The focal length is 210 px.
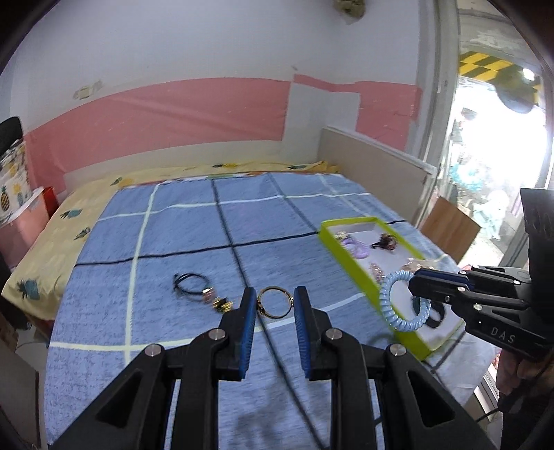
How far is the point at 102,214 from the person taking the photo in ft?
1.235

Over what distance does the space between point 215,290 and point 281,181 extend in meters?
0.394

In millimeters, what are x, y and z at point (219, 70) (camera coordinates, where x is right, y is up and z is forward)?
(-348, 1067, 1012)

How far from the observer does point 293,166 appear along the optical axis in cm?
153.1

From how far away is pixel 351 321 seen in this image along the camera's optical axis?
0.239 m

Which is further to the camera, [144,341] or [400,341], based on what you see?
[400,341]

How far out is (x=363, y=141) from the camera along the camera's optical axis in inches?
42.67

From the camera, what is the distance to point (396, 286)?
0.292m

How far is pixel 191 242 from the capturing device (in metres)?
0.335

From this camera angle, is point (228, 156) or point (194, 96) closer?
point (194, 96)

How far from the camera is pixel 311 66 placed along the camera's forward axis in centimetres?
114.4

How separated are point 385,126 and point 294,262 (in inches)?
43.14

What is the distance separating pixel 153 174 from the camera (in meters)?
1.211

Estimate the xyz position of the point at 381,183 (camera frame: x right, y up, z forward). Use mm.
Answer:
(579, 294, 1014)

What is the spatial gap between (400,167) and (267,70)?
3.426 feet

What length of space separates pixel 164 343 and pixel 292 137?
5.068ft

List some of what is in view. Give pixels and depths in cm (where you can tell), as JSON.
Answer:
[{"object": "lime-green rimmed tray", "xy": [349, 263], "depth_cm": 30.4}, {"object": "thin gold metal ring", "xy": [275, 306]}]

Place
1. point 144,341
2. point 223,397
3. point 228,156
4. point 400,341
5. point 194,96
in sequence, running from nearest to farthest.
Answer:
point 223,397 < point 144,341 < point 400,341 < point 194,96 < point 228,156
